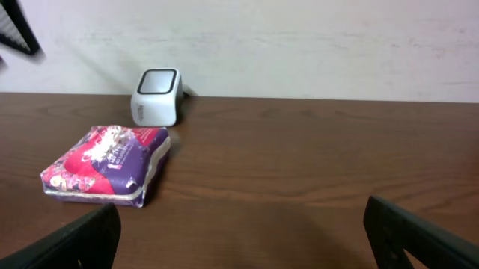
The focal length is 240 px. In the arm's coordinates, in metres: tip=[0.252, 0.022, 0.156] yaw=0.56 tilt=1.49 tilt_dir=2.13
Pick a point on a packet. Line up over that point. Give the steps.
Packet: pixel (105, 164)
Going straight down, the gripper lands: below the picture
Gap right in the picture ≈ -0.168 m
Gap up in the picture ≈ 0.176 m
Picture right, in the arm's axes = (cos(yaw), sin(yaw)) = (cos(0.56), sin(0.56)) = (0.847, 0.531)
Picture up, in the arm's axes = (-sin(yaw), cos(yaw)) = (-0.531, 0.847)
Move = gap right × picture right + gap up × picture up = -0.168 × (0.847, 0.531) + 0.176 × (-0.531, 0.847) = (-0.236, 0.060) m
New position = tip + move = (0.252, 0.022) + (-0.236, 0.060) = (0.016, 0.082) m
Distance to move = √((-0.236)² + 0.060²) = 0.244 m
Lined up already (within 0.02 m)? 0.244 ≥ 0.02, so no
